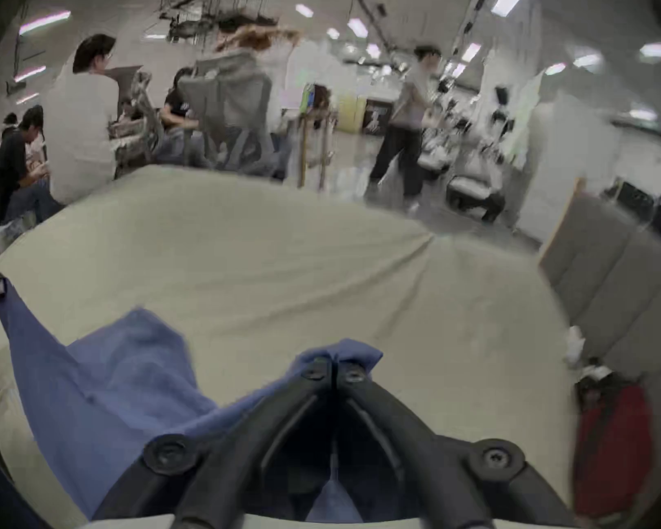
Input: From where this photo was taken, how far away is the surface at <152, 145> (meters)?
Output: 1.252 m.
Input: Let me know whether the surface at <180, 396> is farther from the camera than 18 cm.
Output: Yes.
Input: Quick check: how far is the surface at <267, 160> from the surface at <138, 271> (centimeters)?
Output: 100.7 cm.
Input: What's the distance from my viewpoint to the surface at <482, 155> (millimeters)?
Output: 2032 mm.
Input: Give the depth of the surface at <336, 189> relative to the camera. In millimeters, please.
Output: 2390 mm.
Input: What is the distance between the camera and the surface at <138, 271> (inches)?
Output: 15.5 in.
